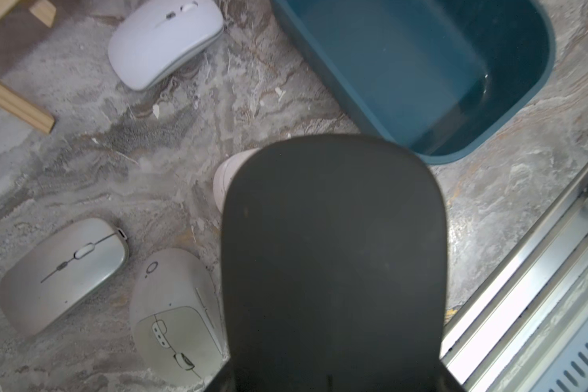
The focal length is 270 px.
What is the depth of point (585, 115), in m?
0.270
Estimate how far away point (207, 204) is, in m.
0.249
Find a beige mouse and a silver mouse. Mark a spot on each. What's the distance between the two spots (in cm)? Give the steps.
Beige mouse: at (177, 314), depth ~ 20.7 cm
Silver mouse: at (64, 274), depth ~ 21.8 cm
Gap across the image ~ 10.3 cm
Depth gap = 21.8 - 20.7 = 1.1 cm
Total distance = sqrt(gap across the image**2 + depth gap**2) = sqrt(10.3**2 + 1.1**2) = 10.4 cm
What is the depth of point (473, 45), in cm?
26.4
